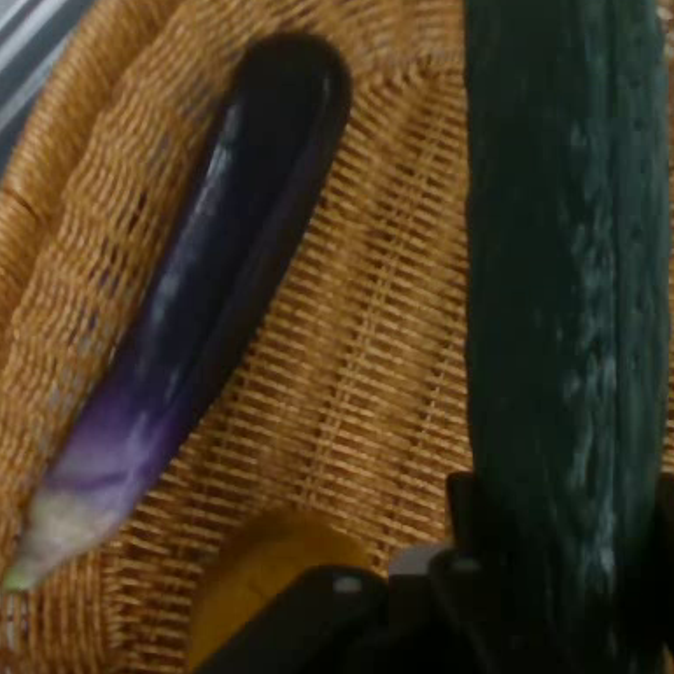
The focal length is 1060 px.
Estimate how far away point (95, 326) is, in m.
0.356
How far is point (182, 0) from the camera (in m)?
0.353
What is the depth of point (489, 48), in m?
0.149
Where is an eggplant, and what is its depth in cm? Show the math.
Pixel: (188, 342)
Opposite edges: (79, 554), (321, 41)
Size in pixels = √((321 - 79)² + (554 - 41)²) = 567 px
Actual size ≈ 19.1 cm
Distance = focal length · actual size / size in pixels = 1060 · 19.1 / 567 = 35.7 cm
